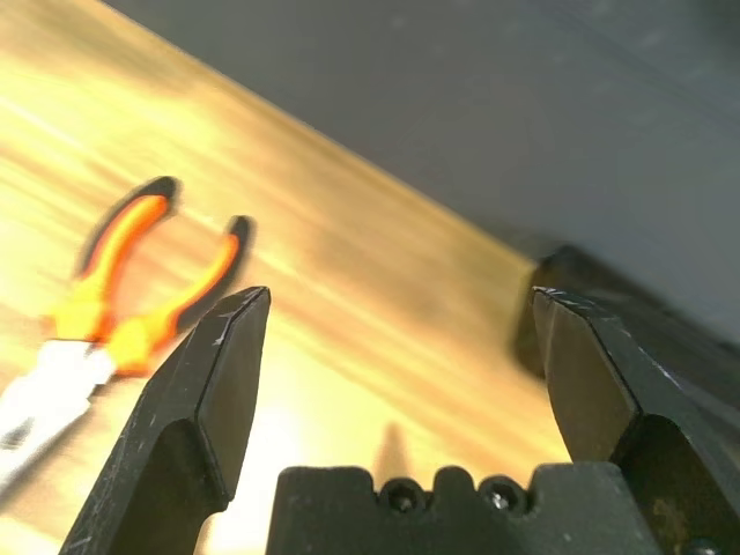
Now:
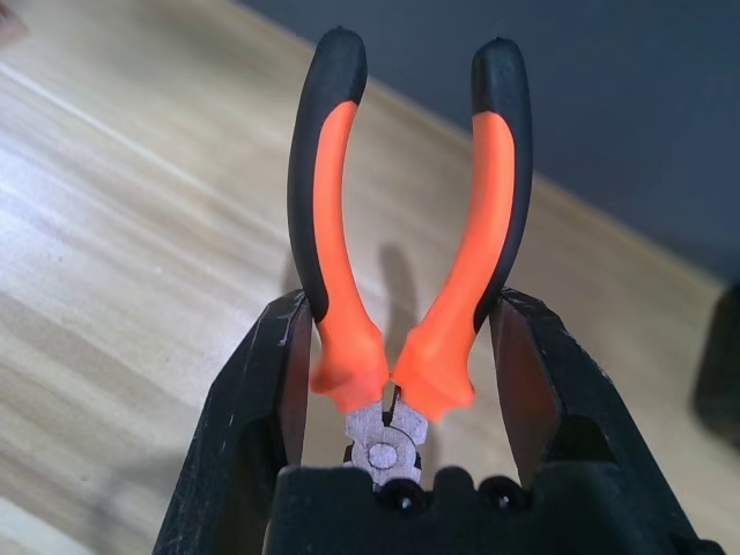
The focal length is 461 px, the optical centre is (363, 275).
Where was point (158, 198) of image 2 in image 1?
[37, 152]
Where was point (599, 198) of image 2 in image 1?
[431, 184]
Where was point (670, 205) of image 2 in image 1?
[480, 185]
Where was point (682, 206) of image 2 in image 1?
[489, 185]
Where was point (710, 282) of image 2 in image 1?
[523, 256]
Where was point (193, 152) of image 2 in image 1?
[78, 121]
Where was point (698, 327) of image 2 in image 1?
[514, 288]
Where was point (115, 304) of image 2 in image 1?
out of view
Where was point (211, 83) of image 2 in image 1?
[102, 74]
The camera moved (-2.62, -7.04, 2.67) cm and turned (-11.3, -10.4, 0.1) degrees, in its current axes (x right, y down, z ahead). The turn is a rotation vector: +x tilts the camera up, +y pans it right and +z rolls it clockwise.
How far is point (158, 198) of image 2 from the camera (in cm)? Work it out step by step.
In image 1: (37, 152)
Lens distortion: small
Corrected for the turn = (37, 152) rotated by (11.3, 10.4, -0.1) degrees = (132, 67)
Disparity in y = 67 - 198 = -131 px
Pixels from centre = 67 - 275 = -208 px
Depth = (focal length * move down - pixels from centre * move ahead) / disparity = (461 * (-7.04) - (-208) * 2.67) / (-131) = (-3245.44 - (-555.36)) / (-131) = -2690.08 / (-131) = 20.5 cm
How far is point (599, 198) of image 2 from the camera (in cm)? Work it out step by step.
In image 1: (431, 184)
Lens distortion: small
Corrected for the turn = (431, 184) rotated by (11.3, 10.4, -0.1) degrees = (527, 77)
Disparity in y = 77 - 198 = -121 px
Pixels from centre = 77 - 275 = -198 px
Depth = (focal length * move down - pixels from centre * move ahead) / disparity = (461 * (-7.04) - (-198) * 2.67) / (-121) = (-3245.44 - (-528.66)) / (-121) = -2716.78 / (-121) = 22.5 cm
